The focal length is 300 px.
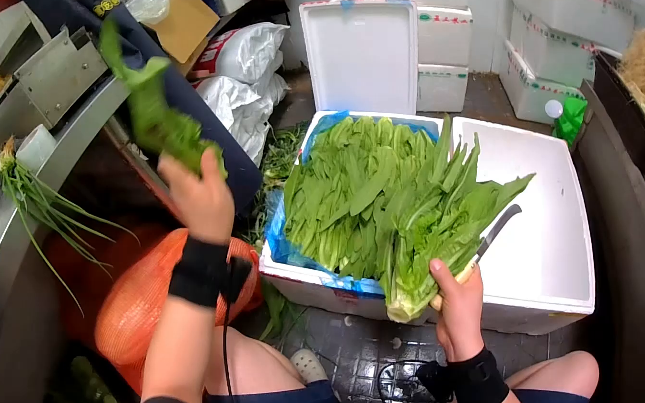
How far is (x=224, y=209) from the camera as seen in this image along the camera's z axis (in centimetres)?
33.6

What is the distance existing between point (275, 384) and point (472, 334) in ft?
1.062

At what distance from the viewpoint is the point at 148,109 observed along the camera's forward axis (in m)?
0.230

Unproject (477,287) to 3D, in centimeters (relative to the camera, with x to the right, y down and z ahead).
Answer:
(21.2, 11.3, 34.7)

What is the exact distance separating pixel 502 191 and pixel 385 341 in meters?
0.600

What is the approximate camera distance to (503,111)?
132.0cm

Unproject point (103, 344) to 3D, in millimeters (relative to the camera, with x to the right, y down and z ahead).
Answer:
(-463, 304, 446)

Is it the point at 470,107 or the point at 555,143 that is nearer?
the point at 555,143

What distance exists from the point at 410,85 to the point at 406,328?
0.936 metres

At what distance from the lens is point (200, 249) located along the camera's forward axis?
335mm

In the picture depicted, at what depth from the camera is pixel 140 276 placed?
0.550 meters

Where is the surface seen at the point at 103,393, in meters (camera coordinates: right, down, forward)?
(-0.648, 0.576, 0.558)

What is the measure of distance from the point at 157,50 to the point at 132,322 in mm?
583

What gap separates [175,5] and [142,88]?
23.01 inches

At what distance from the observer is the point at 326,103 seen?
1283 mm

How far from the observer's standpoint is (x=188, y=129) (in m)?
0.300

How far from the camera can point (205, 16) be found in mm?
691

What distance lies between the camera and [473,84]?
4.892 feet

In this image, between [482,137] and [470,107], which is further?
[470,107]

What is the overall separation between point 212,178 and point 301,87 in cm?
144.8
